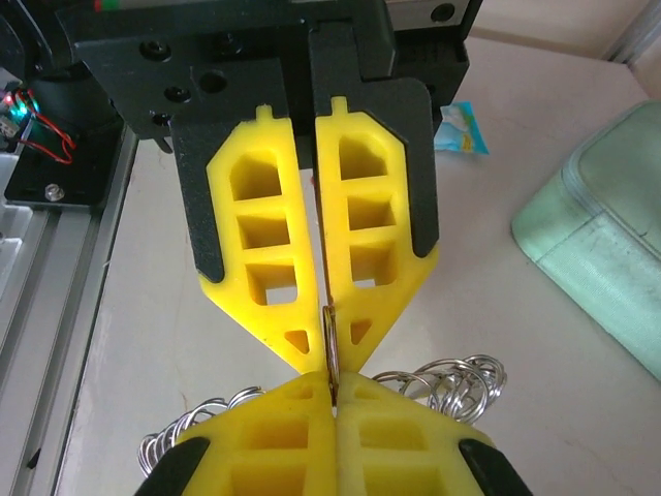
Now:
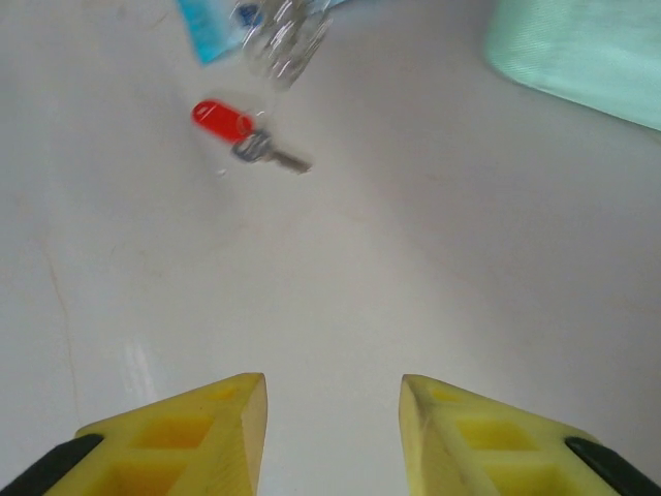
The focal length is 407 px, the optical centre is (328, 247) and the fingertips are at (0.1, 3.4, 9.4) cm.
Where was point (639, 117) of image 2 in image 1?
[594, 313]
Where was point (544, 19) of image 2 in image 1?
[553, 225]
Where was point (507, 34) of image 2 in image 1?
[528, 221]
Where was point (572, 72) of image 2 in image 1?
[561, 265]
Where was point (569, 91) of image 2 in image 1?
[555, 275]
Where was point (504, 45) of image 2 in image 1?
[524, 226]
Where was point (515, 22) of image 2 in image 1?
[536, 217]
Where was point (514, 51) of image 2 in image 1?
[530, 233]
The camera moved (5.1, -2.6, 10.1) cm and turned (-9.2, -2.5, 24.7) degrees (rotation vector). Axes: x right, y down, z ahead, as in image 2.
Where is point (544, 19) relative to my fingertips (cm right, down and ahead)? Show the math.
Same point in image 1: (553, 225)
Lens distortion: small
With the camera's turn undone = (553, 225) rotated by (9.2, 2.5, -24.7) degrees = (540, 56)
Parallax in y = 56 − 19 = 37 px
Pixels from centre = 56 − 247 = -191 px
Depth = (focal length × move down − pixels from centre × move ahead) / parallax = (407 × (-2.6) − (-191) × 10.1) / 37 = (-1058.2 − (-1929.1)) / 37 = 870.9 / 37 = 23.5 cm
Right of the camera ≈ 12.7 cm
Down from the camera ≈ -13.4 cm
From the fingertips = (right, down, depth) − fingertips = (12.7, -13.4, 23.5) − (0.1, 3.4, 9.4) = (12.6, -16.8, 14.1) cm
Between the fingers? no
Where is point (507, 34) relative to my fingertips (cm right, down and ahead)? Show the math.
Same point in image 1: (528, 221)
Lens distortion: small, but the parallax is too slight for a reliable depth
Estimated depth ≈ 25.3 cm
Right of the camera ≈ 11.3 cm
Down from the camera ≈ -13.4 cm
From the fingertips = (right, down, depth) − fingertips = (11.3, -13.4, 25.3) − (0.1, 3.4, 9.4) = (11.2, -16.8, 15.9) cm
Between the fingers? no
